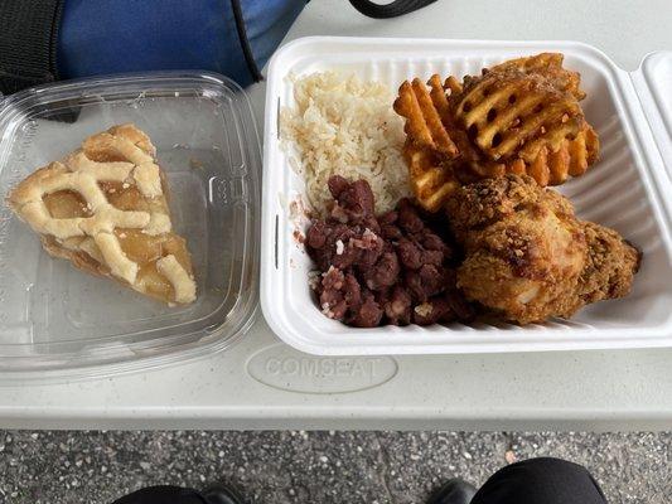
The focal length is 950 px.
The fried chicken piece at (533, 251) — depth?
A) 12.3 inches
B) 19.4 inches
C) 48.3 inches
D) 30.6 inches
B)
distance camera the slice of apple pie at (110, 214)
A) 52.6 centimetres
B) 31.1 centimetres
A)
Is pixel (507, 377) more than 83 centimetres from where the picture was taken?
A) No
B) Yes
A)
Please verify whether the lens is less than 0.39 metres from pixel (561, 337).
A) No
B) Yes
A)
